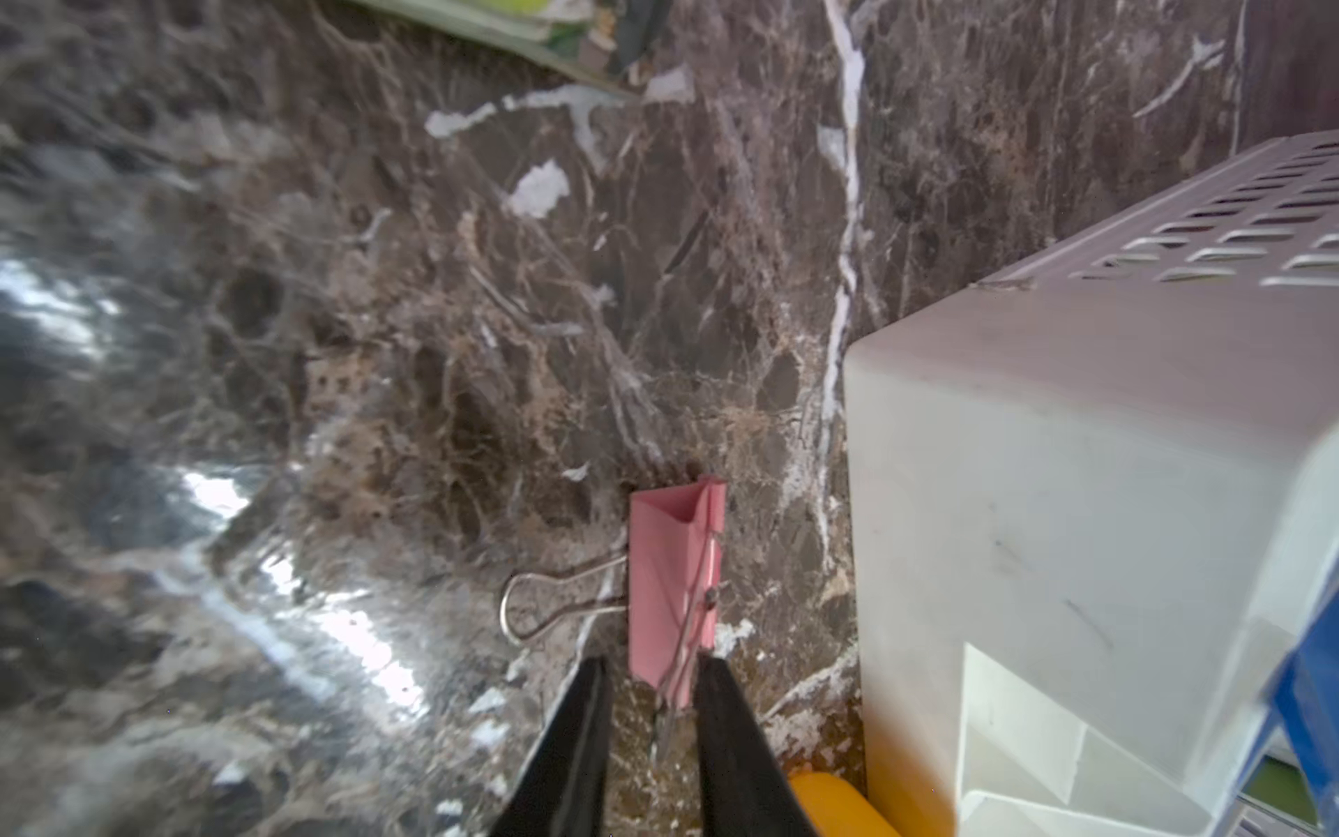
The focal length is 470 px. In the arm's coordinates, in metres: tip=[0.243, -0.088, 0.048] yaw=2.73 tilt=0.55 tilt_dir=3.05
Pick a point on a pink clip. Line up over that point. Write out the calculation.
Pink clip: pixel (671, 579)
Going straight down, the gripper lands at: (587, 585)
Gap right in the picture: about 0.016 m
Gap up in the picture: about 0.007 m
Picture right, in the arm's axes = (cos(yaw), sin(yaw)) = (cos(2.73), sin(2.73)) = (-0.916, 0.400)
Picture up, in the arm's axes = (-sin(yaw), cos(yaw)) = (-0.400, -0.916)
Move = gap right * picture right + gap up * picture up = 0.016 * (-0.916, 0.400) + 0.007 * (-0.400, -0.916) = (-0.017, 0.000) m
Goal = tip + move = (0.243, -0.088) + (-0.017, 0.000) = (0.226, -0.088) m
Length of the move = sqrt((-0.017)^2 + 0.000^2) = 0.017 m
Lined up to begin with (within 0.02 m)? 0.017 < 0.02, so yes
